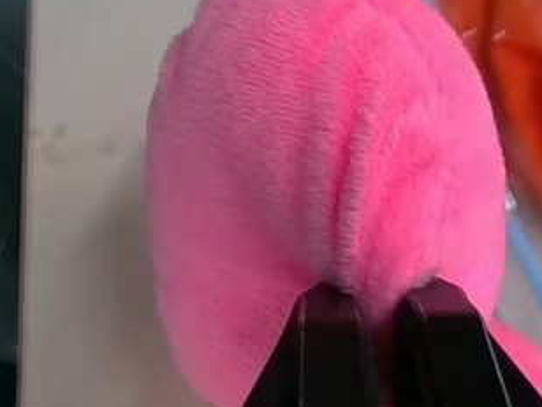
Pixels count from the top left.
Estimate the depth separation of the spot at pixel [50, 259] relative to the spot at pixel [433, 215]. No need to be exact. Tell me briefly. The spot at pixel [50, 259] sits 10 centimetres further back.
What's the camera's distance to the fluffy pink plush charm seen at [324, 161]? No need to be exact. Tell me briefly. Maybe 9 centimetres.
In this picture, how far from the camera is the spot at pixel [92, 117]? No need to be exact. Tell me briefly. Depth: 22 centimetres.
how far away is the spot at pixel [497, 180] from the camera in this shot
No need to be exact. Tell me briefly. I'd estimate 10 centimetres.
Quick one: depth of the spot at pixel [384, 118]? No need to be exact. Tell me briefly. Around 9 centimetres.
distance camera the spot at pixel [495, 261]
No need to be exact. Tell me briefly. I'd estimate 10 centimetres.
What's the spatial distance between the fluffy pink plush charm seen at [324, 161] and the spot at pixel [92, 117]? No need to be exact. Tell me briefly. About 15 centimetres.
